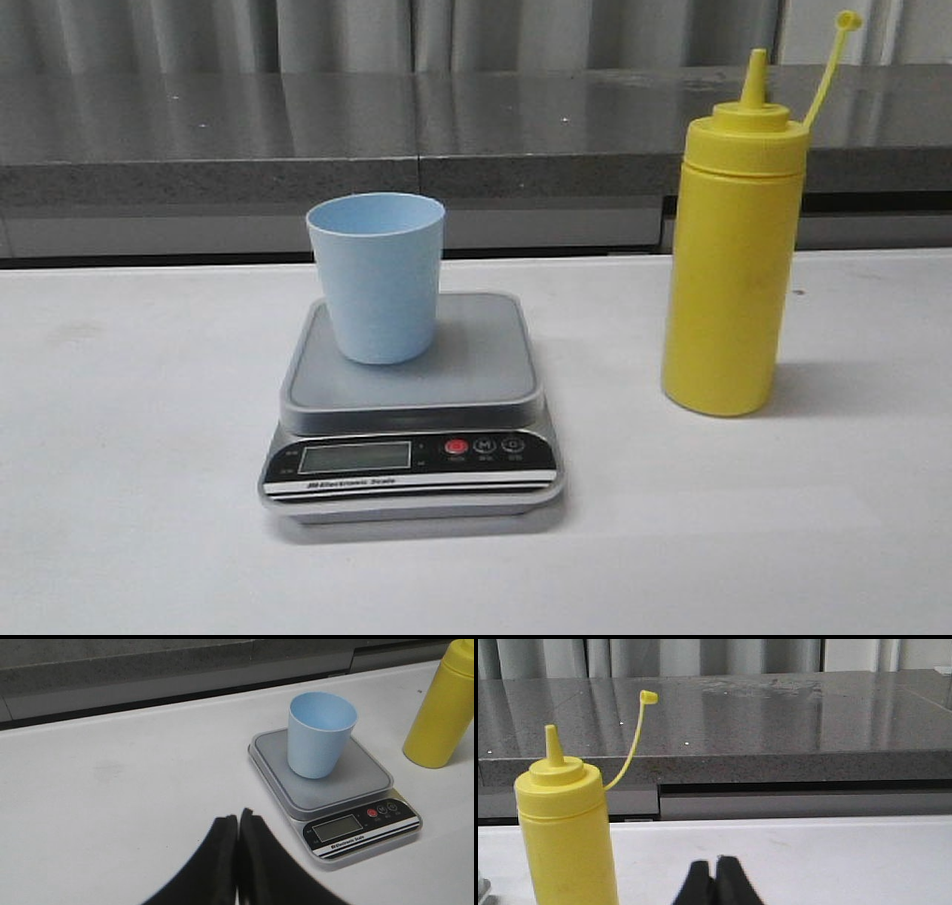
[request] In the approach direction, what's the distance between the fingertips and the bottle at [572, 872], in m? Tell me briefly.
[reply] 0.191 m ahead.
[request] Horizontal alignment with the bottle at [572, 872] requires moving which way, left or right? Answer in a sentence.
[reply] For the bottle at [572, 872], it's left.
